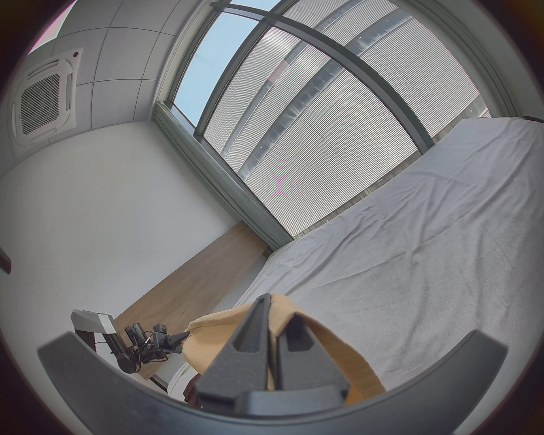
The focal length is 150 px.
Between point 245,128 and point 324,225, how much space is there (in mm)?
1109

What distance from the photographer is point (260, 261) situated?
1.42 m

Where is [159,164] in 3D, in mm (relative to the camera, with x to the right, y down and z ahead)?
(-1221, -580, 1314)

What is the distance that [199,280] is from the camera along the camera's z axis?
3.202 ft

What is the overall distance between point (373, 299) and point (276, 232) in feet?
3.73

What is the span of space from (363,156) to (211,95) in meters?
1.53

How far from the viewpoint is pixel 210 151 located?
1474 millimetres

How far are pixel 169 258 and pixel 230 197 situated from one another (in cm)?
79.0

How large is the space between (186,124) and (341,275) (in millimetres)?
2145

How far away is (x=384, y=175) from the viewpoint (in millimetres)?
890

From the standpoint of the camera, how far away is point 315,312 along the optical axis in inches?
16.49

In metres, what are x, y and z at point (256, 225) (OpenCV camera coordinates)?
(-0.147, 0.081, 1.458)

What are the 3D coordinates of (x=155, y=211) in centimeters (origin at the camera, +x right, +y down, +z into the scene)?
(-100.1, -5.7, 107.0)

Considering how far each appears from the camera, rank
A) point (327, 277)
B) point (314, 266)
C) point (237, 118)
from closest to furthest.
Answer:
point (327, 277) < point (314, 266) < point (237, 118)

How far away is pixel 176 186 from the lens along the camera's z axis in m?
1.33

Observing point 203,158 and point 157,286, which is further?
point 203,158

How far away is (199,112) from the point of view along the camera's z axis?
4.654ft

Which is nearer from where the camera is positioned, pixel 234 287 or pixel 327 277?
pixel 327 277

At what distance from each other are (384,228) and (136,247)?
148.6cm

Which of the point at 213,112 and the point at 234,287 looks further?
the point at 213,112

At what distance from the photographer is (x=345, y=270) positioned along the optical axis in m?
0.49

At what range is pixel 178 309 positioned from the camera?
2.532 feet

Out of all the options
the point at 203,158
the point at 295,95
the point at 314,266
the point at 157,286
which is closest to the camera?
the point at 314,266
